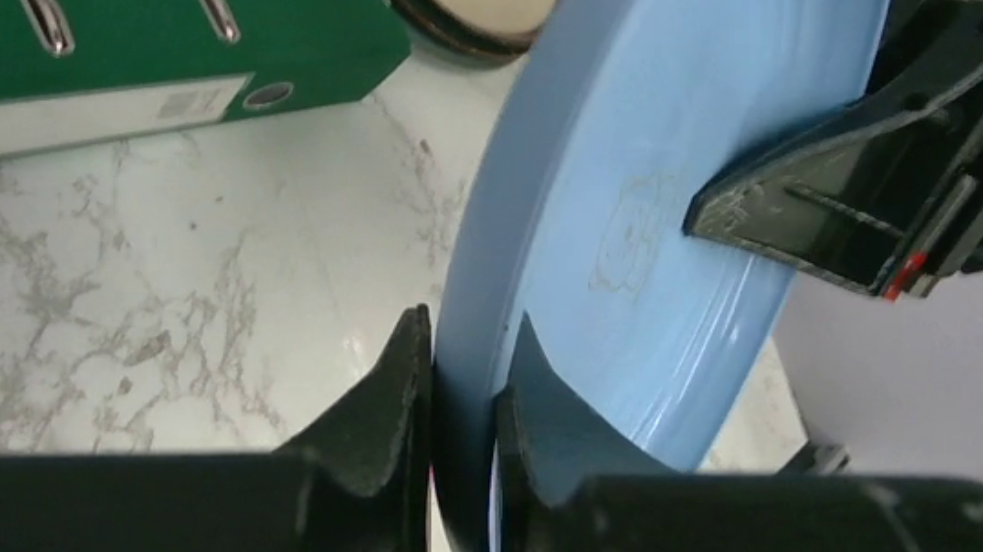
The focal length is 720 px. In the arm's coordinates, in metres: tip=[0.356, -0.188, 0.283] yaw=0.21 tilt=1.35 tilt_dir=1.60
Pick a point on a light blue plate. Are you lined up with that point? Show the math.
Light blue plate: pixel (722, 22)
Where the gripper would land if lowered straight down: (121, 450)
Error right in the picture ≈ 0.053 m
Error up in the picture ≈ 0.081 m
Picture right, in the arm's axes = (cos(yaw), sin(yaw)) = (cos(0.21), sin(0.21)) = (0.978, 0.208)
Picture up, in the arm's axes = (-sin(yaw), cos(yaw)) = (-0.208, 0.978)
Move = error right * picture right + error up * picture up = 0.053 * (0.978, 0.208) + 0.081 * (-0.208, 0.978) = (0.035, 0.090) m
Target = tip + move = (0.356, -0.188) + (0.035, 0.090) = (0.391, -0.098) m
Length of the move = sqrt(0.035^2 + 0.090^2) = 0.097 m
Lined up (within 0.02 m)? 0.097 >= 0.02, so no
